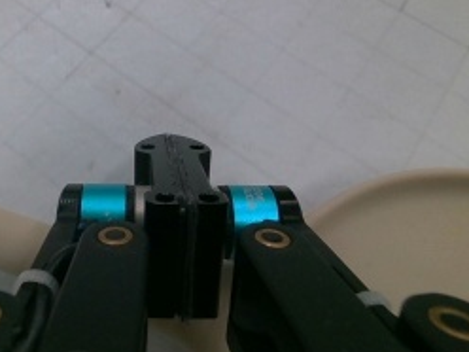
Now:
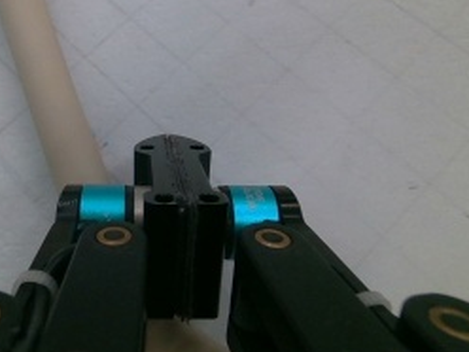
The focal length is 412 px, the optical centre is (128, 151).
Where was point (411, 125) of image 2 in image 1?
hidden
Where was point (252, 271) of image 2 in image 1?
on the gripper
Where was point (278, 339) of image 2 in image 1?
on the gripper
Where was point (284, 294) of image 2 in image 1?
on the gripper
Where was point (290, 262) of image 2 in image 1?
on the gripper
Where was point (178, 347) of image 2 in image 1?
moved
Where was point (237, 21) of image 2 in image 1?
hidden
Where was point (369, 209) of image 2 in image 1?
out of view
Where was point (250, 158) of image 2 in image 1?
out of view
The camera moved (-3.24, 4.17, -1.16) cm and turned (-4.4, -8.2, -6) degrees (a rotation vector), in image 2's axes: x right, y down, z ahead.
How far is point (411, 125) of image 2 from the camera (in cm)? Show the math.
Match in image 1: hidden, so can't triangulate
Depth ≈ 11.4 cm
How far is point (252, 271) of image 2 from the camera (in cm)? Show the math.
Match in image 1: it moves with the camera, so can't triangulate
Depth ≈ 6.4 cm
